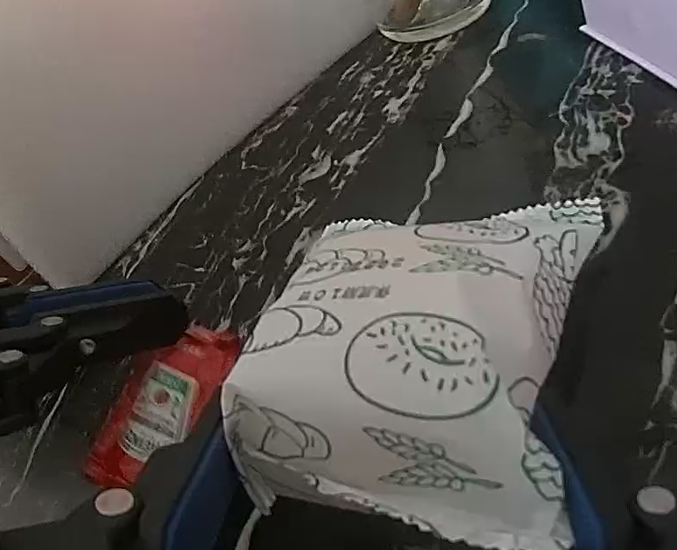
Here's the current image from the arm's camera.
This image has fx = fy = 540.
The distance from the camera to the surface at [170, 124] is 27 cm.
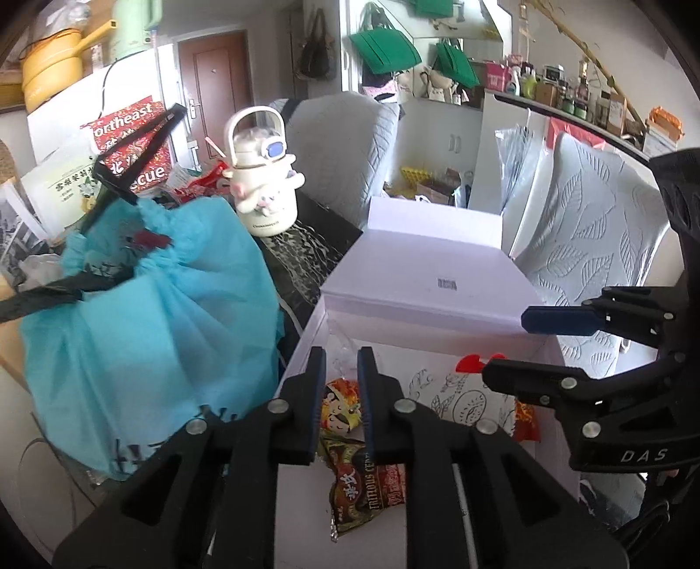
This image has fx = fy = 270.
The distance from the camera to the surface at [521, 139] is 98 cm.
